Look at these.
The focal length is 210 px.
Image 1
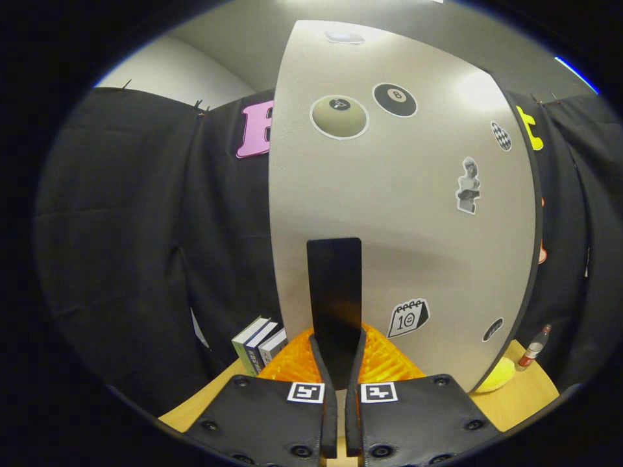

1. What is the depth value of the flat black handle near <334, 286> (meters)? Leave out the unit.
0.120
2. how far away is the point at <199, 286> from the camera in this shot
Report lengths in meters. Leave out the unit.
0.839
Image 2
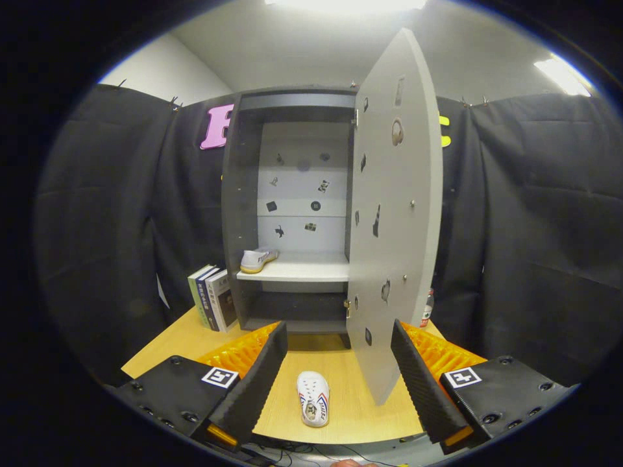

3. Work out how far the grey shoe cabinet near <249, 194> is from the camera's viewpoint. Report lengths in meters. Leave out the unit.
0.686
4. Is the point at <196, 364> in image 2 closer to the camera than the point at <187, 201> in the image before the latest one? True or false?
True.
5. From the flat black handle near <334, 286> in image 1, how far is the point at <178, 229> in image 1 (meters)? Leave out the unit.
0.961
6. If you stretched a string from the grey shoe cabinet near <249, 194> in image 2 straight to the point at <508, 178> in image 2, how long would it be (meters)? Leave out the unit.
1.080
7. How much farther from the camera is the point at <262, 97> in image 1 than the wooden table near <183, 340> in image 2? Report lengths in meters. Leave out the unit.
0.167
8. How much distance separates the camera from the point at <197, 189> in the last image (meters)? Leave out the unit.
0.917
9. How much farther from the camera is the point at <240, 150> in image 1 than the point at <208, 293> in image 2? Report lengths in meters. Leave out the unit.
0.120
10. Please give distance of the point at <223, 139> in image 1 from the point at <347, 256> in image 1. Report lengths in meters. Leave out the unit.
0.925
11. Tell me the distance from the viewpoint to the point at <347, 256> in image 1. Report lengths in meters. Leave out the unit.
0.120
